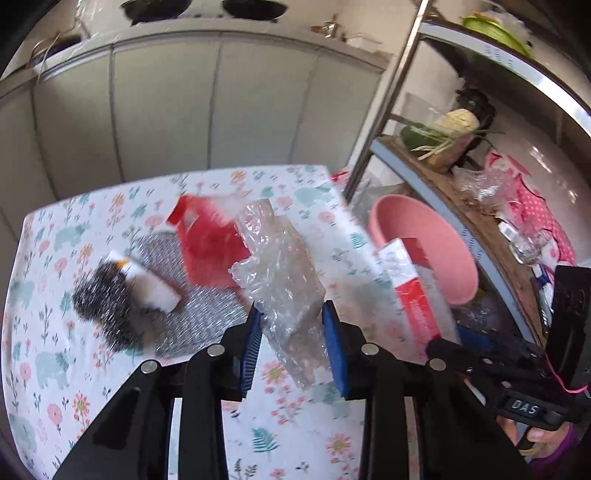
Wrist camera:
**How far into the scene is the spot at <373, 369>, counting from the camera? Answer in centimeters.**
6.7 centimeters or so.

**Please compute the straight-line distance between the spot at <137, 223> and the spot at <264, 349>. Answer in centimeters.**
Roughly 20.2 centimeters in a straight line.

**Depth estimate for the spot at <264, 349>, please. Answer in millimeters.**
177 millimeters, roughly.

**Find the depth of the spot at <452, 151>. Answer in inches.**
Looks like 16.8 inches.

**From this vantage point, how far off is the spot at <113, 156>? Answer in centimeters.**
Somewhere near 63.3 centimeters.

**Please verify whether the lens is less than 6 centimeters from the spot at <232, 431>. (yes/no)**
No

